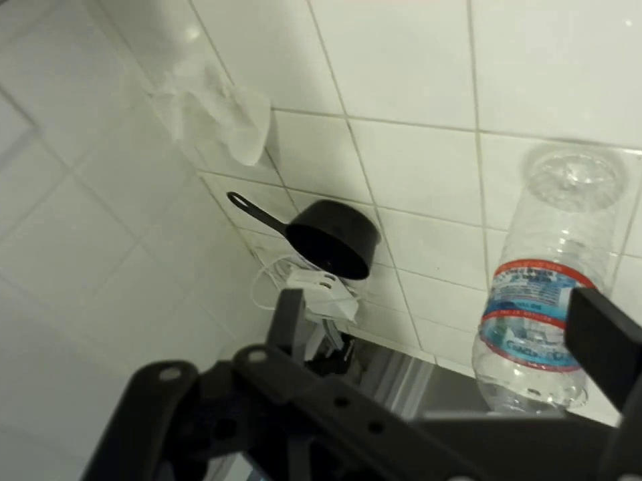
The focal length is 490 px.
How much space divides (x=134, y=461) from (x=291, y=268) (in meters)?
0.602

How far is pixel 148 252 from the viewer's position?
57.7 centimetres

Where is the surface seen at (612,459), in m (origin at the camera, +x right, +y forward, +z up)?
(0.044, 0.072, -0.033)

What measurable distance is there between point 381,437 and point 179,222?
555 mm

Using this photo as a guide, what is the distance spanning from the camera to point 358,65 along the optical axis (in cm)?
35.2

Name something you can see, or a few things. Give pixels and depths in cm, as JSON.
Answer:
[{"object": "cup", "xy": [340, 231], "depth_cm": 48.0}, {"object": "bottle", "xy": [538, 308], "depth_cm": 28.5}]

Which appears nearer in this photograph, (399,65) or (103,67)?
(399,65)

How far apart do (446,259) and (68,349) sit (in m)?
0.402

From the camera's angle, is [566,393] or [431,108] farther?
[431,108]

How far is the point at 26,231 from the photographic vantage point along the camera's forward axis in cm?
45.9

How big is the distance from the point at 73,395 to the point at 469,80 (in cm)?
50.3

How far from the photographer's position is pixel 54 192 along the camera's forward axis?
47.2 centimetres

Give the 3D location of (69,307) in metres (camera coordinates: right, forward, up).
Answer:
(-0.253, 0.510, -0.068)

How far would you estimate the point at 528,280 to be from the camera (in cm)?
29.7

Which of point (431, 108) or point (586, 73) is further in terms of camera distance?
point (431, 108)

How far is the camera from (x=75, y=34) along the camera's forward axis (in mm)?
451

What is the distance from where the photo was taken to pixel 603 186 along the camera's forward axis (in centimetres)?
32.8

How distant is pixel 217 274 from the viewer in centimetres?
68.0
